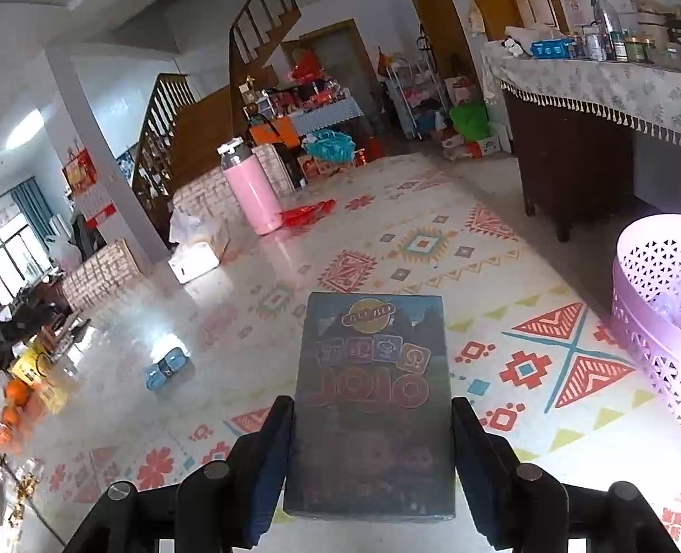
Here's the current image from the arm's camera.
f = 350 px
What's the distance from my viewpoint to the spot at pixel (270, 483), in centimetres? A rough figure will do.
Looks like 8 cm.

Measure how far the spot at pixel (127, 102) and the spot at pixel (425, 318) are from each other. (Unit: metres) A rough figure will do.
Around 5.99 m, point to point.

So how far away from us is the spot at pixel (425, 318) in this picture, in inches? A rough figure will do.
About 5 in from the camera.

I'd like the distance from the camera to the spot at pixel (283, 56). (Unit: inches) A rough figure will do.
154 in from the camera.

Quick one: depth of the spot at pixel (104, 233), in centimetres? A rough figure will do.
261 cm or so.

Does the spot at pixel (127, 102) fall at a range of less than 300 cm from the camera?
No.

